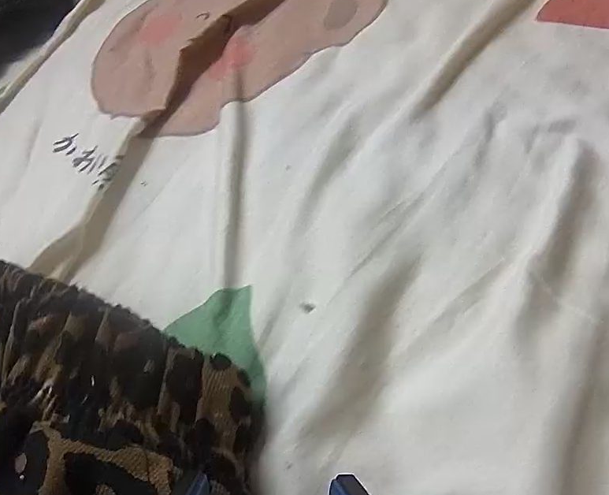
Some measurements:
Input: How much depth separates the spot at pixel (204,401) from the spot at pixel (341,20)? (in millimeters) Roughly is fine. Tell me briefly.
Output: I'd say 171 mm.
Input: Need depth of the spot at pixel (493,301) from the camera. (in millimeters) Roughly is fine. Tell me briefly.
Output: I'd estimate 193 mm.
Input: The spot at pixel (499,226) or the spot at pixel (254,57), farther from camera? Tell me briefly.
Output: That would be the spot at pixel (254,57).
Input: Tell me if the spot at pixel (585,353) is nearer to the camera than 70 mm. Answer yes or no.
Output: no
Input: Give me the range from the camera to the spot at pixel (573,433). (in millimeters) Roughly is fine. Tell me briefly.
Output: Looks like 157 mm.
